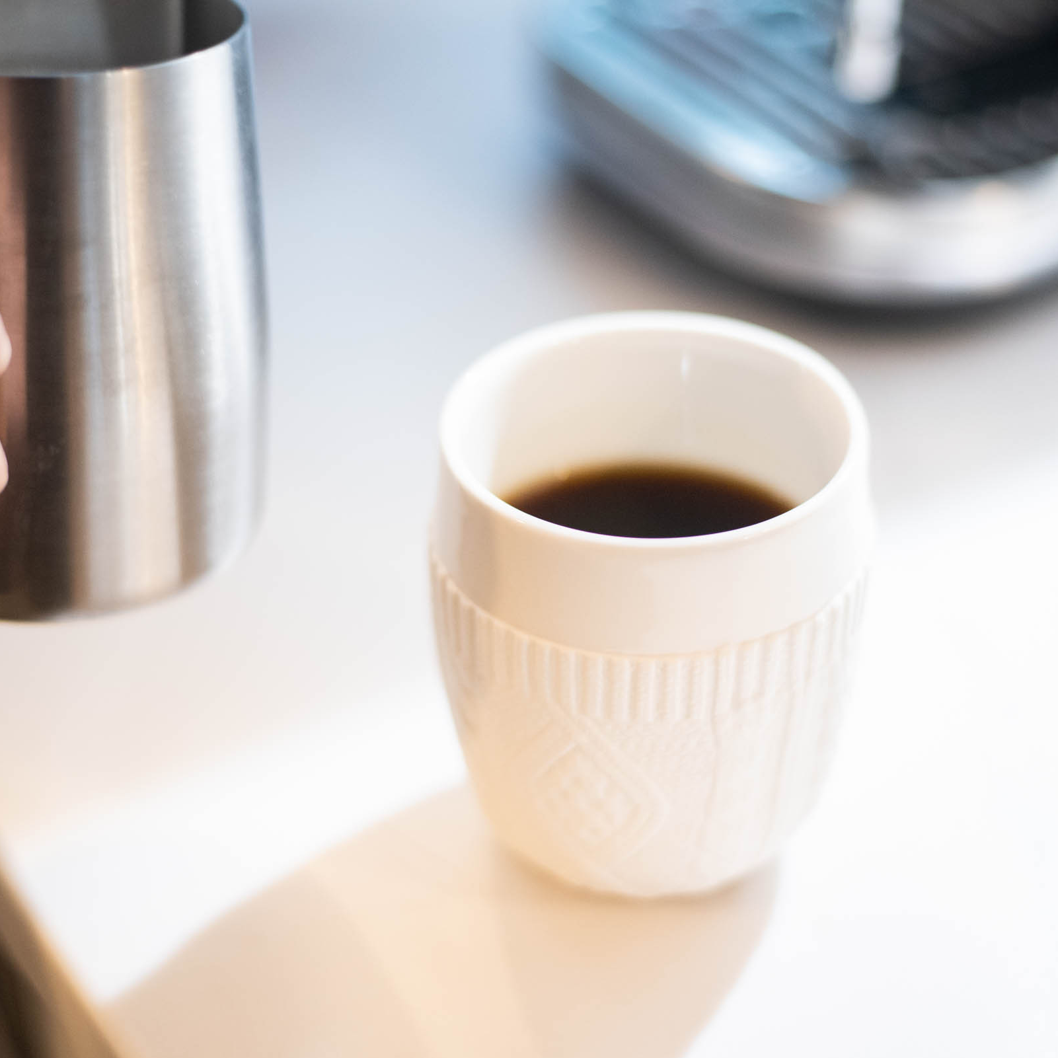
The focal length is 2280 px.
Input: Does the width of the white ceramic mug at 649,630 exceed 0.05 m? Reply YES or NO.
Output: YES
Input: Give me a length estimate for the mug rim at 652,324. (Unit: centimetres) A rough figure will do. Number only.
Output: 8
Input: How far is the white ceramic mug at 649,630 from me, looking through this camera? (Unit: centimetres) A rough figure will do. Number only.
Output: 40
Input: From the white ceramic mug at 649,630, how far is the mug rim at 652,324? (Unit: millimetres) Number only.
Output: 84
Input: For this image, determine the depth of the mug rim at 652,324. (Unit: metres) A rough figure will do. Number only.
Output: 0.46
